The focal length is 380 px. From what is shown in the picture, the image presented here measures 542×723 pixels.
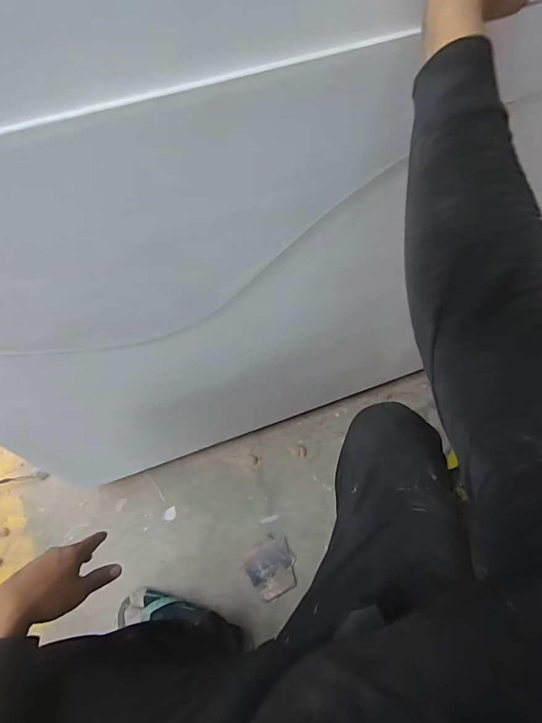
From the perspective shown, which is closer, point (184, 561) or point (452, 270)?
point (452, 270)

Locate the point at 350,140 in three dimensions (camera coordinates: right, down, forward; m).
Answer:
(0.093, -0.255, 0.438)

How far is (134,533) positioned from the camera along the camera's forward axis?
873mm

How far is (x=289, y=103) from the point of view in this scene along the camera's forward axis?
40.4 cm

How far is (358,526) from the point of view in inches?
19.22

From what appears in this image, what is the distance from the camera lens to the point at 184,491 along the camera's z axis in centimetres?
91.1

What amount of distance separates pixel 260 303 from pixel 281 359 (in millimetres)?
191

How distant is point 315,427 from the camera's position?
3.258ft

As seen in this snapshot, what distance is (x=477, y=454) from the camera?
9.56 inches

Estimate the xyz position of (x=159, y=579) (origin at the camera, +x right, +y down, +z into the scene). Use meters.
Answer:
(-0.240, 0.468, 0.814)

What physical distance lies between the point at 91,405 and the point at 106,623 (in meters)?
0.44

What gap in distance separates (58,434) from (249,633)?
1.798 feet

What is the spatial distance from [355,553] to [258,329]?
381 mm

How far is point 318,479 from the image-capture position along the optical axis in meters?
0.91

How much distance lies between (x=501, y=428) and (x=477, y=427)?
14 mm

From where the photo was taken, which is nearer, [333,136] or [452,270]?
[452,270]

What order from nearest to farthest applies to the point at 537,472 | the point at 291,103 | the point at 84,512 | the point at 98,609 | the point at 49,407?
1. the point at 537,472
2. the point at 291,103
3. the point at 49,407
4. the point at 98,609
5. the point at 84,512

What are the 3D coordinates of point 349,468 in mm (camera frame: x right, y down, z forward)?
(112, 152, 537)

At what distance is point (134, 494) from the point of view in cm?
90.7

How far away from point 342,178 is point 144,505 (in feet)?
2.67

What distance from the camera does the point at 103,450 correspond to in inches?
31.41

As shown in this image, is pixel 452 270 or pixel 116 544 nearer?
pixel 452 270

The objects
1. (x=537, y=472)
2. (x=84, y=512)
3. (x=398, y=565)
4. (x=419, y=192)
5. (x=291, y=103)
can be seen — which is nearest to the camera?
(x=537, y=472)
